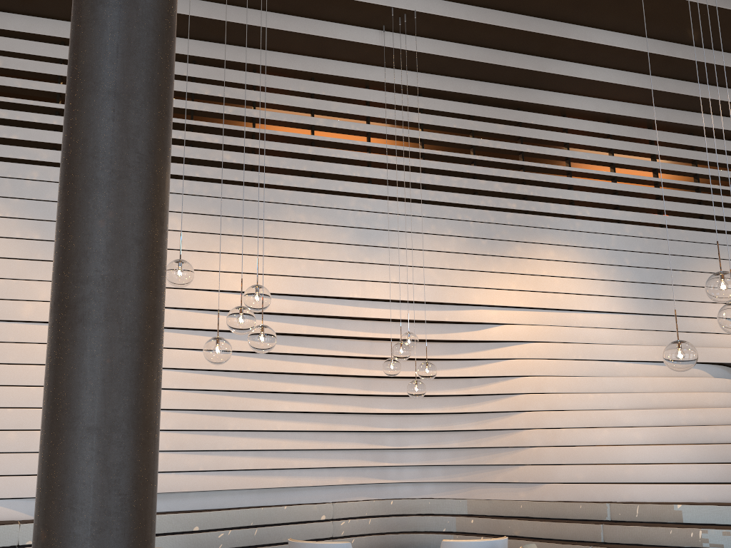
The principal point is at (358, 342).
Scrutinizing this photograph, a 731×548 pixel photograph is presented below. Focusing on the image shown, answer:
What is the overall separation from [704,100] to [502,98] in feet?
8.19

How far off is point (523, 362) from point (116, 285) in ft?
16.8

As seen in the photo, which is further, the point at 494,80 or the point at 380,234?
the point at 494,80

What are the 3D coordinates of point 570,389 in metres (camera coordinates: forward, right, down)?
(6.52, 2.19, 0.50)

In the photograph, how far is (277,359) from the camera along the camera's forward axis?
5972 mm

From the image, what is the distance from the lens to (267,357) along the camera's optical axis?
5937 millimetres

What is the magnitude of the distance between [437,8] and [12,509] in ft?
19.3

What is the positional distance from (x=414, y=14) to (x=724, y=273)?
424cm

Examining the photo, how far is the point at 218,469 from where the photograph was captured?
5.73 meters

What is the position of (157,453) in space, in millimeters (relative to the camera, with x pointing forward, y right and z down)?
(2150, -686, 381)

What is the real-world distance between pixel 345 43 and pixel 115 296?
5097 mm

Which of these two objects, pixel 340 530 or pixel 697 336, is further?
pixel 697 336

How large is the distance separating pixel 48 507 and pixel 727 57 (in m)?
8.07

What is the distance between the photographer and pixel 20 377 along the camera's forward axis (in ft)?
17.0

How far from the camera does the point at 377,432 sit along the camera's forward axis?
21.7ft

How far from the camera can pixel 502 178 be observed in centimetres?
687

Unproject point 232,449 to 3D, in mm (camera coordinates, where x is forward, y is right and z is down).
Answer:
(5796, -1159, 987)

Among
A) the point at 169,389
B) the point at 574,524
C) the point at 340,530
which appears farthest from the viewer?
the point at 340,530

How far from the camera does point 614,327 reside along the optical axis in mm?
6878

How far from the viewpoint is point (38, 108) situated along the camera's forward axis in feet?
18.7

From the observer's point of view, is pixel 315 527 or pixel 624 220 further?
pixel 624 220

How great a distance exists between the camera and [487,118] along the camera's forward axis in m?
7.01

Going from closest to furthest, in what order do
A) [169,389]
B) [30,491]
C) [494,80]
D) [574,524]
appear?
[30,491]
[169,389]
[574,524]
[494,80]
